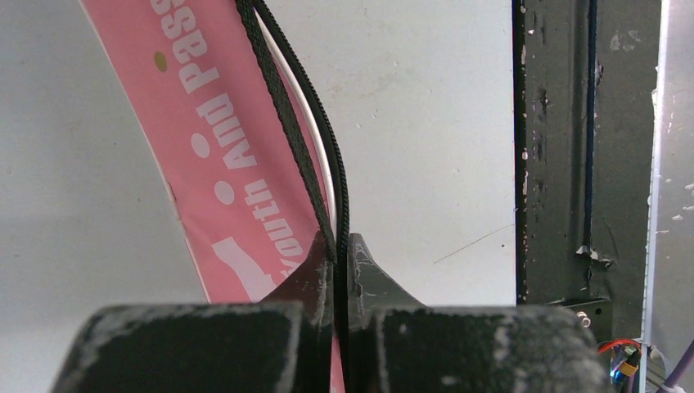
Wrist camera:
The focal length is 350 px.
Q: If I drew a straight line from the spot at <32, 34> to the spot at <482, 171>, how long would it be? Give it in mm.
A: Measured in 3D, the distance from the spot at <32, 34> to the spot at <482, 171> is 327 millimeters.
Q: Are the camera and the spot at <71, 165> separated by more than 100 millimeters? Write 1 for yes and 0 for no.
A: 1
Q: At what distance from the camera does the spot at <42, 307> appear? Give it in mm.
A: The range from the camera to the spot at <42, 307> is 249 millimeters.
